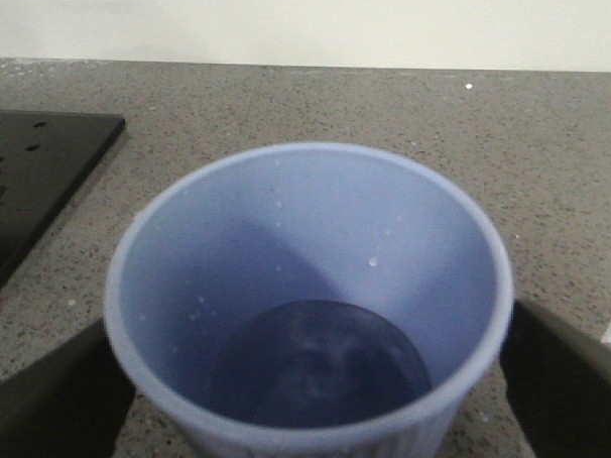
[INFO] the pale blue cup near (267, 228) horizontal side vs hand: left
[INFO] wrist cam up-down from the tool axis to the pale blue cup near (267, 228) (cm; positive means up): 1.5
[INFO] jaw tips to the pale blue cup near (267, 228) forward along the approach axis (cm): 3.2
